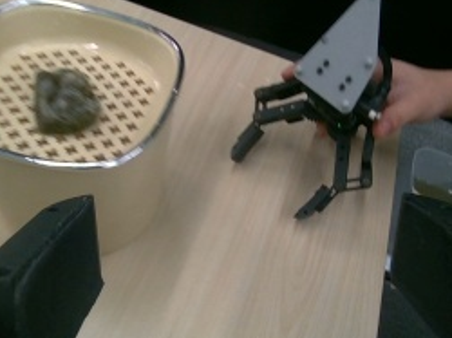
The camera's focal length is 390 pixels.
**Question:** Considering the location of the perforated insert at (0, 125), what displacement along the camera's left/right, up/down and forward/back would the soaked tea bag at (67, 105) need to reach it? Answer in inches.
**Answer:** Left: 1.7 in; down: 0.5 in; forward: 0.0 in

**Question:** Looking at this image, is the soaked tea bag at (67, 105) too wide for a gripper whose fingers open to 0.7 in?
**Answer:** Yes

